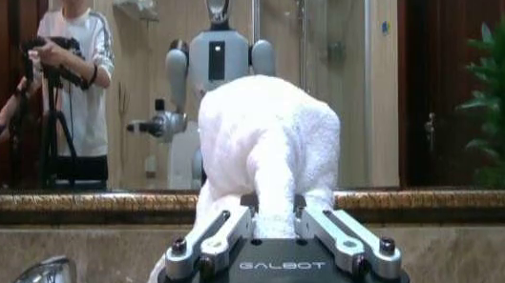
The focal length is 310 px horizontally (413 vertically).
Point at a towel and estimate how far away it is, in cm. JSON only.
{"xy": [267, 144], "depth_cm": 20.4}
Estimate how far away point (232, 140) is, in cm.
22.3
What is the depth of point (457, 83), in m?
1.41
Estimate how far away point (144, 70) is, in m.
3.02
